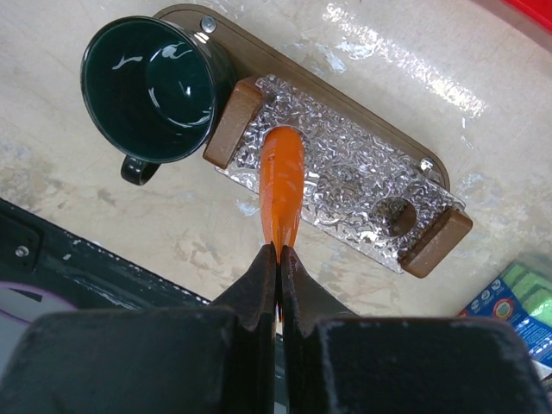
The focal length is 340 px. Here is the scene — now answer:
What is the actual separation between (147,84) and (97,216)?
0.192 m

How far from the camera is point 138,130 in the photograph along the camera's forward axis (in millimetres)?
252

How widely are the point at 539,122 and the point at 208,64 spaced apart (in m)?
0.291

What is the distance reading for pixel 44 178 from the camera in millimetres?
378

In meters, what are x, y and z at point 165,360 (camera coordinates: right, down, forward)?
(-0.011, 0.014, 0.031)

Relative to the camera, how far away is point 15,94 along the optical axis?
33.8 cm

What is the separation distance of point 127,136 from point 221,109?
0.242 feet

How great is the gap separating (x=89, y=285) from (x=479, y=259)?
1.539 ft

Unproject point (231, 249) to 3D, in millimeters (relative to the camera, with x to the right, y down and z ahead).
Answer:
(-59, 43, 393)

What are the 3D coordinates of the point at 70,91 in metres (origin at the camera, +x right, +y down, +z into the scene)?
(-0.210, -0.119, 0.331)

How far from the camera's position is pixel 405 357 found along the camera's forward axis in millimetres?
31

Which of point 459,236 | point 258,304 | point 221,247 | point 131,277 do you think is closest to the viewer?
point 258,304

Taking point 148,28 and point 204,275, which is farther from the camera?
point 204,275

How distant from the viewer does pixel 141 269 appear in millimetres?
417

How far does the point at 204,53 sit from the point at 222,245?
0.231 metres

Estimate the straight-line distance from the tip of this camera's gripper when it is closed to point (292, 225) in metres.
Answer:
0.013

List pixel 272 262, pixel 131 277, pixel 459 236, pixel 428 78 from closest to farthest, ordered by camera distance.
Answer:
pixel 272 262 < pixel 459 236 < pixel 428 78 < pixel 131 277

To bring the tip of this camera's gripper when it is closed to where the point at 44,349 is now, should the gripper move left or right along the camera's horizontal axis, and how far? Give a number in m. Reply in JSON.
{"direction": "left", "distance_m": 0.021}

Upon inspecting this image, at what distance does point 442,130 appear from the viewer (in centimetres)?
31.1

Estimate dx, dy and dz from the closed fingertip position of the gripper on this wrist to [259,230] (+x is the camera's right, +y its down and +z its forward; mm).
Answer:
(-25, 3, 229)

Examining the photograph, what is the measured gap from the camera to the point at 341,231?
26.1 centimetres

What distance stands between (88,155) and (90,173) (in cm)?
2.1

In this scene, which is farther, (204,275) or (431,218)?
(204,275)

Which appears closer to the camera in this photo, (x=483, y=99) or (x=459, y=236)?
(x=459, y=236)

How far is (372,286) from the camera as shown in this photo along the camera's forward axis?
1.298 ft

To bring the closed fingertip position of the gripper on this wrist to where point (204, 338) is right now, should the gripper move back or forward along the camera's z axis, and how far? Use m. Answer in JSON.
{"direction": "back", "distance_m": 0.116}

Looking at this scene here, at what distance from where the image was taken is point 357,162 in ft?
0.778
